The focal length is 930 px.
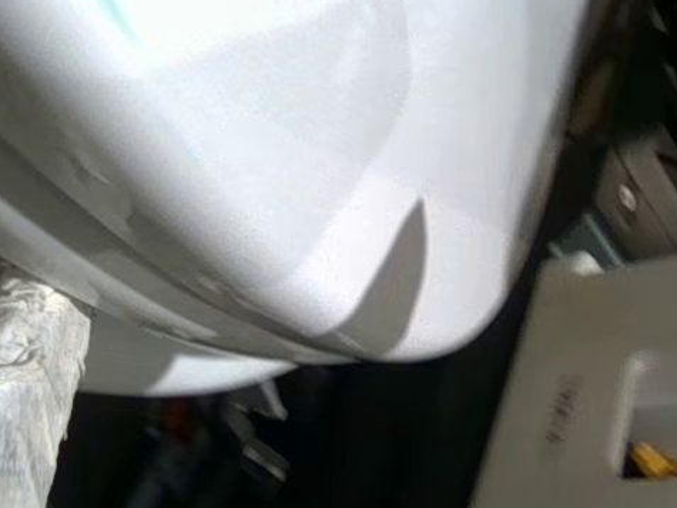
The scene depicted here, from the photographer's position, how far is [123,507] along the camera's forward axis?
469mm

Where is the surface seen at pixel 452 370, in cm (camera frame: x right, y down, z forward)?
(5.3, 5.3, 42.2)

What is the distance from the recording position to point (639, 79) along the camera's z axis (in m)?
0.514

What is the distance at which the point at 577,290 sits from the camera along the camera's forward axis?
40.6 centimetres

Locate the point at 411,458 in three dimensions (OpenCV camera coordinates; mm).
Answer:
(33, 93, 416)

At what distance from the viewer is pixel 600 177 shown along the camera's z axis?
0.454m

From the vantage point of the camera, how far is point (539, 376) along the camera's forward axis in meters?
0.385

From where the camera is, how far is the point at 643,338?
14.36 inches

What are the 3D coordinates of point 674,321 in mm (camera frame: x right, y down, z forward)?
(133, 27, 361)

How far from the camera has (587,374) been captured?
37.0 centimetres

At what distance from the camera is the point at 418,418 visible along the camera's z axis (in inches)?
17.20

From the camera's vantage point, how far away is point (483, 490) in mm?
363
